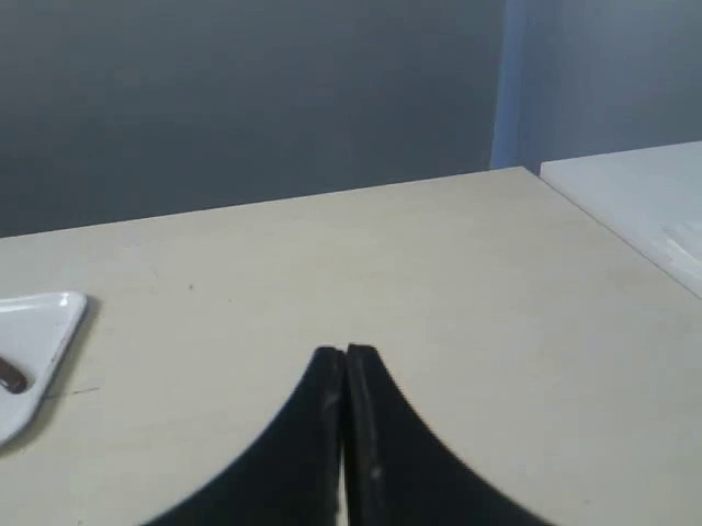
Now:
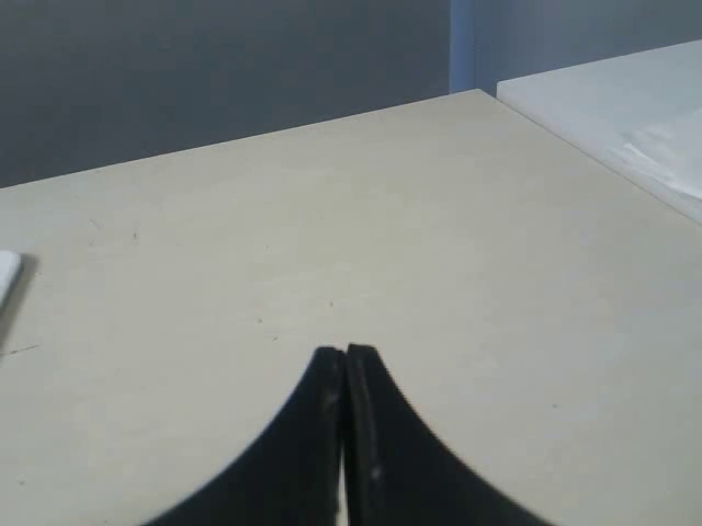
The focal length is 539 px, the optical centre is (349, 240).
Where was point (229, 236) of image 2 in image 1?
[279, 295]
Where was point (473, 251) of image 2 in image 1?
[513, 334]
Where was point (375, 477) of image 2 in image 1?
on the gripper
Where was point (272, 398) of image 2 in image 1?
hidden
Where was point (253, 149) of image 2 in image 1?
[305, 209]
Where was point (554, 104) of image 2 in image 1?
[597, 190]
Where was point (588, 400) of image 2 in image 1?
[623, 500]
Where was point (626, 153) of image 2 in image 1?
[668, 248]
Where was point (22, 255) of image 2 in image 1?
[87, 297]
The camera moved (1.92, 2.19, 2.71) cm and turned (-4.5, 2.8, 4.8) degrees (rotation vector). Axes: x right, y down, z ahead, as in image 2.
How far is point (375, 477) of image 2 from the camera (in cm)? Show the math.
Same point in image 1: it moves with the camera, so can't triangulate
Depth by eye ≈ 7.0 cm
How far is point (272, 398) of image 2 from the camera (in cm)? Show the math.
Same point in image 1: hidden, so can't triangulate
Depth by eye ≈ 33.2 cm
